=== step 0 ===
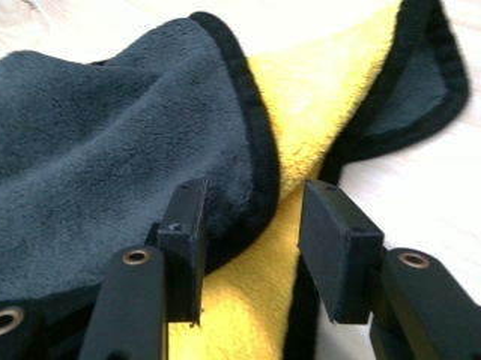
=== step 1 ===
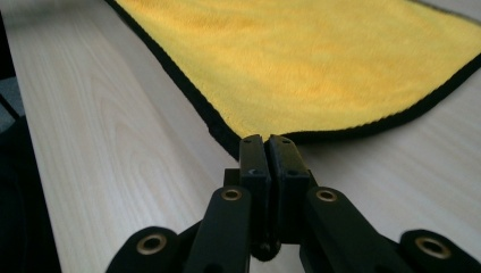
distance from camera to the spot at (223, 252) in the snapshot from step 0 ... 11 cm.
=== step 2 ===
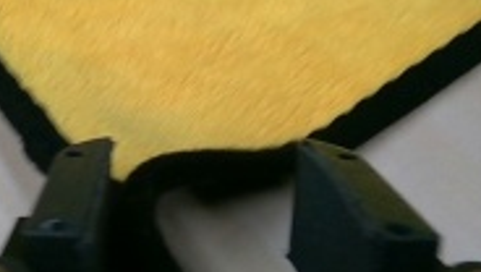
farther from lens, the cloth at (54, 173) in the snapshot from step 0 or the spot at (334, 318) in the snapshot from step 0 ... The cloth at (54, 173) in the snapshot from step 0.
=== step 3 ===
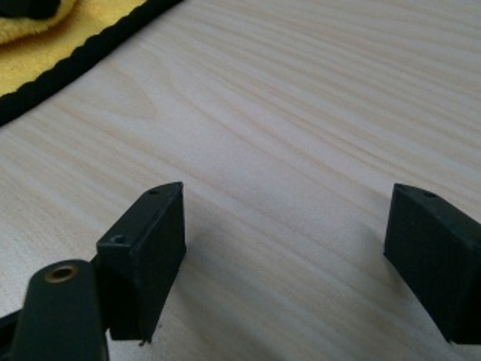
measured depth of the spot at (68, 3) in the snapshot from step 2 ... 18 cm.
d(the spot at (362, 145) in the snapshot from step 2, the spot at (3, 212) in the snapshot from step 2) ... 10 cm.
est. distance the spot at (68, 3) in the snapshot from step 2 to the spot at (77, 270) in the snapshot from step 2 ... 13 cm.
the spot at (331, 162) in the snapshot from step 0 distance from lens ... 14 cm.
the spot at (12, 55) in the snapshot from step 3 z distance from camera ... 15 cm.
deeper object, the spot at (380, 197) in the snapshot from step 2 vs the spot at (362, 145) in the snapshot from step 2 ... The spot at (362, 145) in the snapshot from step 2.
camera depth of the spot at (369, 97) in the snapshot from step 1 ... 20 cm.
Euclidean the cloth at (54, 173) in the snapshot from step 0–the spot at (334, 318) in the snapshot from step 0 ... 11 cm.
